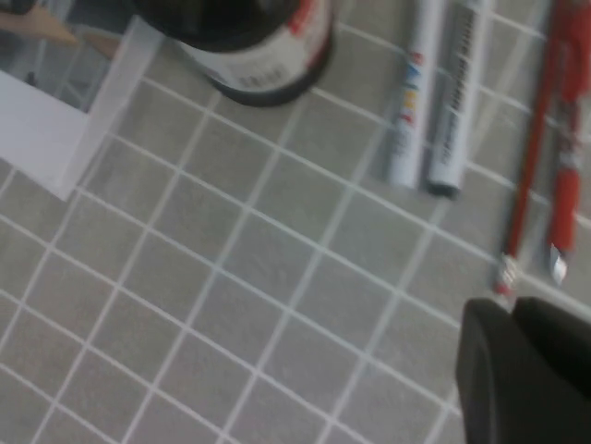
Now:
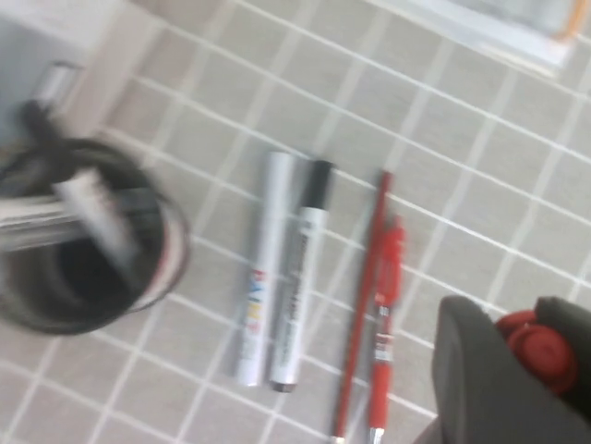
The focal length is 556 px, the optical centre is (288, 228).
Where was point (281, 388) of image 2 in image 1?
[442, 191]
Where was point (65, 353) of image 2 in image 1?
[205, 146]
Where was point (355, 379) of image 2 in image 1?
[531, 193]
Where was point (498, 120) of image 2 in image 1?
out of view
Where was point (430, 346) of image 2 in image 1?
out of view
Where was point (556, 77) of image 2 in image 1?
out of view
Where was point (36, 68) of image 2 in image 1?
out of view
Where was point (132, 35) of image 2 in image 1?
out of view
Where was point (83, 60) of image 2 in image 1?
out of view
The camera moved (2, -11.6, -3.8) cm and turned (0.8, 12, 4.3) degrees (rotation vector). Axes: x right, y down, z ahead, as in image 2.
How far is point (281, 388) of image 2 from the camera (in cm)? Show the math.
Same point in image 1: (442, 191)
Lens distortion: small
Without the rotation = (442, 191) rotated by (-0.8, -12, -4.3) degrees = (319, 193)
Parallax in y = 193 - 388 = -195 px
Pixels from centre = 193 - 228 = -35 px
Depth = (focal length * move down - pixels from centre * move ahead) / parallax = (556 * (-11.6) - (-35) * (-3.8)) / (-195) = (-6449.6 - 133) / (-195) = -6582.6 / (-195) = 33.8 cm
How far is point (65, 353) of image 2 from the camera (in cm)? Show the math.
Same point in image 1: (205, 146)
Lens distortion: small
Without the rotation = (205, 146) rotated by (-0.8, -12, -4.3) degrees = (74, 161)
Parallax in y = 161 - 353 = -192 px
Pixels from centre = 161 - 228 = -67 px
Depth = (focal length * move down - pixels from centre * move ahead) / parallax = (556 * (-11.6) - (-67) * (-3.8)) / (-192) = (-6449.6 - 254.6) / (-192) = -6704.2 / (-192) = 34.9 cm
